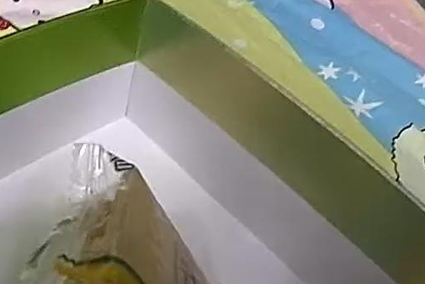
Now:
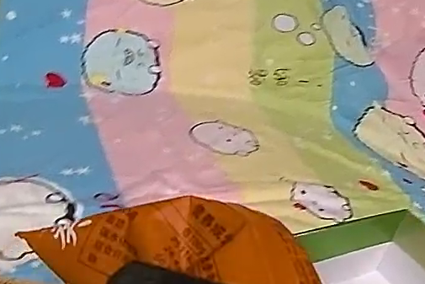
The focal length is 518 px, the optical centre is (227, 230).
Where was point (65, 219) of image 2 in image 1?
out of view
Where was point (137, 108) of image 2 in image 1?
out of view
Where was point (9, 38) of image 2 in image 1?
out of view
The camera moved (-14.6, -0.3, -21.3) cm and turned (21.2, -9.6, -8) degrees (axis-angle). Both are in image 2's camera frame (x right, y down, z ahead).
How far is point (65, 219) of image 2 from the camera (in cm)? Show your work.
Same point in image 1: out of view, so can't triangulate
Estimated depth ≈ 41.0 cm
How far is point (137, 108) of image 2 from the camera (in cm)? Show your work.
Same point in image 1: out of view, so can't triangulate
Estimated depth ≈ 60.3 cm
